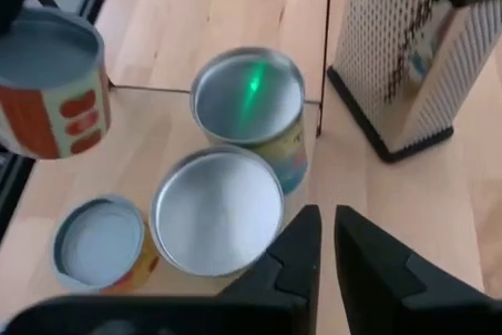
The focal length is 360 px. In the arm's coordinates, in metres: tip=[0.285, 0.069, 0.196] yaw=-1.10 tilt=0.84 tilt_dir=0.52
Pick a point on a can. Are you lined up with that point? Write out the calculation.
Can: at (32, 81)
Where the gripper would land, going straight down: (321, 299)
Error right in the image ≈ -0.134 m
Error up in the image ≈ 0.075 m
Image right, in the arm's axes = (cos(yaw), sin(yaw)) = (cos(-1.10), sin(-1.10)) = (0.454, -0.891)
Image up, in the arm's axes = (-sin(yaw), cos(yaw)) = (0.891, 0.454)
Move = error right · image right + error up · image up = -0.134 · (0.454, -0.891) + 0.075 · (0.891, 0.454) = (0.006, 0.153) m
New position = tip + move = (0.285, 0.069) + (0.006, 0.153) = (0.291, 0.222) m
Distance to move = √(0.006² + 0.153²) = 0.153 m
Lined up (within 0.02 m)? 0.153 ≥ 0.02, so no
